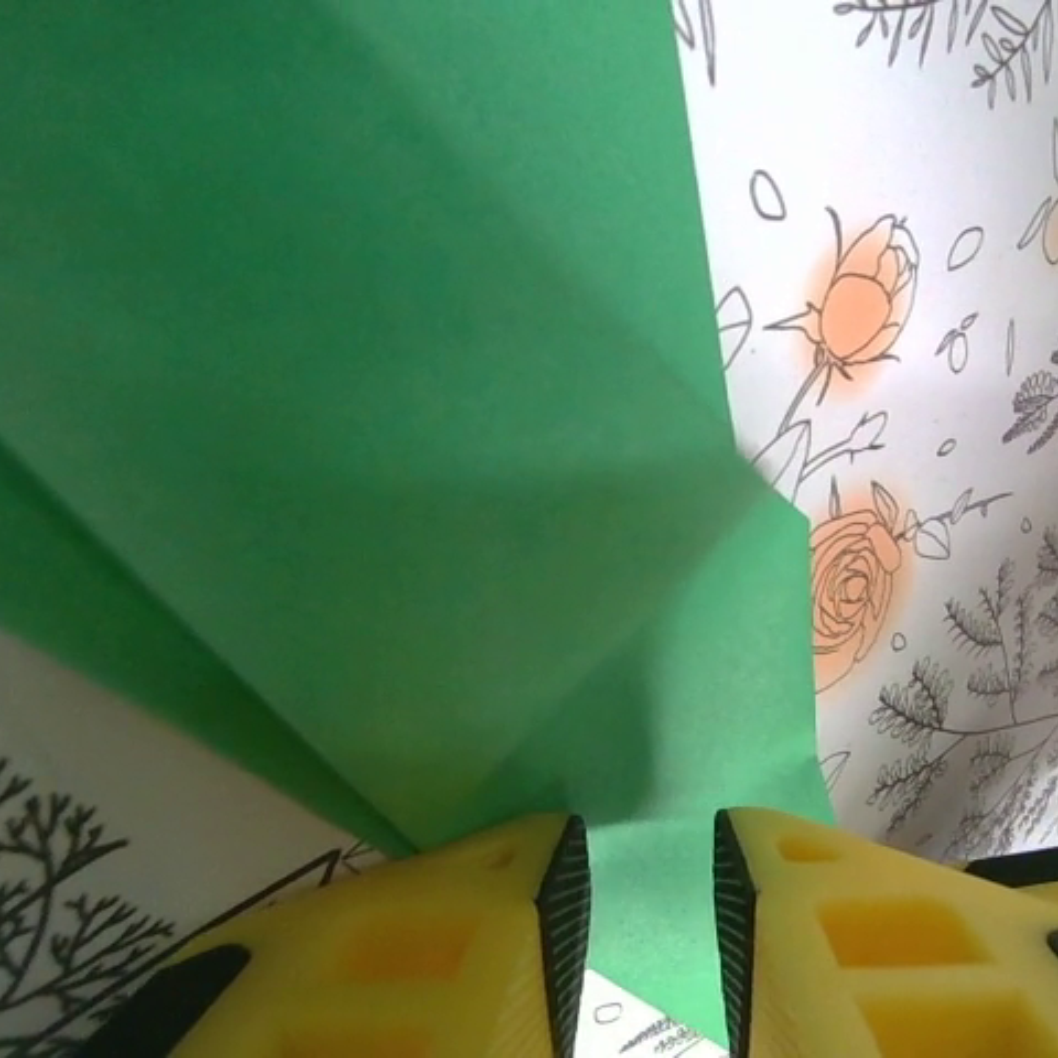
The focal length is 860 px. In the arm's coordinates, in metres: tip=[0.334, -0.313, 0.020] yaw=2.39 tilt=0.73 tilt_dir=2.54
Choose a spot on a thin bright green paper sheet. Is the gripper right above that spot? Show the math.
Thin bright green paper sheet: at (320, 292)
Spot straight below the gripper: (619, 824)
Offset right in the image ≈ -0.026 m
Offset up in the image ≈ 0.060 m
Image right, in the arm's axes = (cos(yaw), sin(yaw)) = (cos(2.39), sin(2.39)) = (-0.731, 0.683)
Image up, in the arm's axes = (-sin(yaw), cos(yaw)) = (-0.683, -0.731)
Move = offset right * image right + offset up * image up = -0.026 * (-0.731, 0.683) + 0.060 * (-0.683, -0.731) = (-0.022, -0.062) m
New position = tip + move = (0.334, -0.313) + (-0.022, -0.062) = (0.312, -0.375) m
Distance to move = sqrt((-0.022)^2 + (-0.062)^2) = 0.066 m
Lined up (within 0.02 m)? 0.066 >= 0.02, so no
